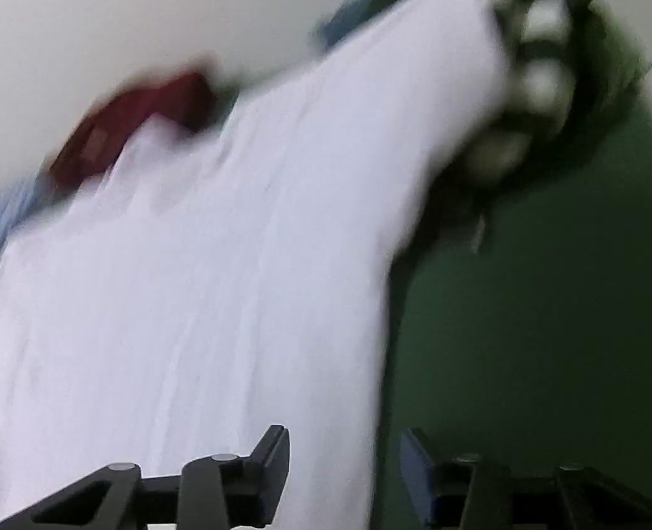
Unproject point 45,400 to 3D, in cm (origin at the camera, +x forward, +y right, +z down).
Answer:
(29.2, -20.9, 9.2)

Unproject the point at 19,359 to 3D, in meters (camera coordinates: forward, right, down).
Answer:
(0.339, -0.265, 0.071)

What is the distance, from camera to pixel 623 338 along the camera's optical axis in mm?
201

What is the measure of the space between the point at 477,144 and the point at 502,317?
3.99 inches

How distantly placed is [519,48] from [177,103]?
1.266 ft

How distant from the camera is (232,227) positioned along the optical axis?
0.35 m

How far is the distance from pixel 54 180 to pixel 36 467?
18.45 inches

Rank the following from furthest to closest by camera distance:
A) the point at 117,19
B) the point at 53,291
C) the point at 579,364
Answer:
the point at 117,19
the point at 53,291
the point at 579,364

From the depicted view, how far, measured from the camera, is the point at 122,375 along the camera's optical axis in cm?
28.2

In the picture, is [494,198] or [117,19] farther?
[117,19]

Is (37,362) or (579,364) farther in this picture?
(37,362)

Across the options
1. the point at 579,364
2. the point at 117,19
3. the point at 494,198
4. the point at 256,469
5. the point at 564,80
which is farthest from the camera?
the point at 117,19

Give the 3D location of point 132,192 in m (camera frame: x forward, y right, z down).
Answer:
(0.416, -0.182, -0.071)

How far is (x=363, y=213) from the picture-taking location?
11.14 inches

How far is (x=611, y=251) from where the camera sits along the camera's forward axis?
0.24m

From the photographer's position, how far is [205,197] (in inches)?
15.07

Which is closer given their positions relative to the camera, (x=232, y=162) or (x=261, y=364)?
(x=261, y=364)

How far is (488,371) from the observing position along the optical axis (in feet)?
0.71

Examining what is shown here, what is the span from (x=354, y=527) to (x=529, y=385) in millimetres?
105

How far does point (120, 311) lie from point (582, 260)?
0.32 m

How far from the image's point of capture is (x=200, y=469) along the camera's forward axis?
0.09 m

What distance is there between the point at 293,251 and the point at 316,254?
19 mm

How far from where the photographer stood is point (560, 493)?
0.07 meters
